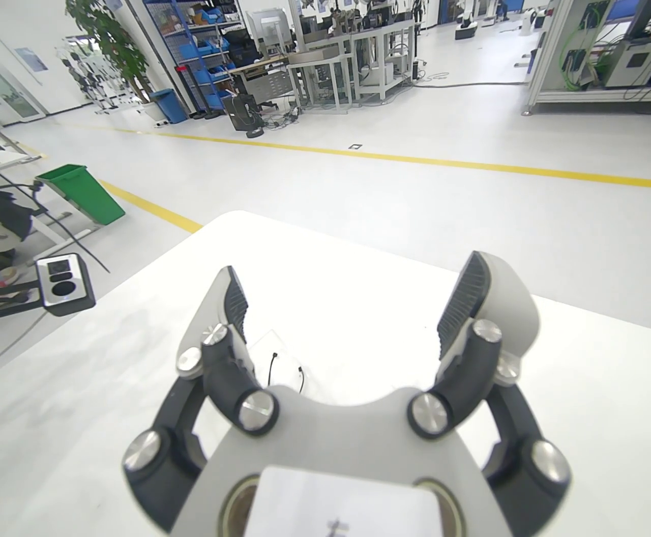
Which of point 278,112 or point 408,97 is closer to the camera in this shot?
point 408,97

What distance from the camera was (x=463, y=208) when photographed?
4.712 ft

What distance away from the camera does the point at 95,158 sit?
354.2cm

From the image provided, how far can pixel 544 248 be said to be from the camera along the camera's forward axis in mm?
1130

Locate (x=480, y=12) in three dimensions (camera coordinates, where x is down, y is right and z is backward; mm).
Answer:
(-5636, 3211, -5346)

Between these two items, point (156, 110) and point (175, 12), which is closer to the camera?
point (175, 12)

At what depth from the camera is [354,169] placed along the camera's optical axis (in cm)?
202.7

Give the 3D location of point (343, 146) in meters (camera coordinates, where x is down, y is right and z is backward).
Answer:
(-1.122, -0.020, -2.430)

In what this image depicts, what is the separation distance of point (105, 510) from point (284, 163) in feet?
8.201

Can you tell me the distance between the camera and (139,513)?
19.9cm

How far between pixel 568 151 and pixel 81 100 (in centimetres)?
833.0

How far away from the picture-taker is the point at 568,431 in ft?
0.643

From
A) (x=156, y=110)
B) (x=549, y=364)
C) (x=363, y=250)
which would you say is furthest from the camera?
(x=156, y=110)

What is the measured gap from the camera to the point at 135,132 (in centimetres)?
430.2

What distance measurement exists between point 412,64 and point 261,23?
2351 millimetres

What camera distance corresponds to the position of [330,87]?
145.51 inches

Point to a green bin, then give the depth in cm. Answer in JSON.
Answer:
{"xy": [84, 197], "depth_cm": 182.9}

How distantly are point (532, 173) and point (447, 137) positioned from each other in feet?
2.935
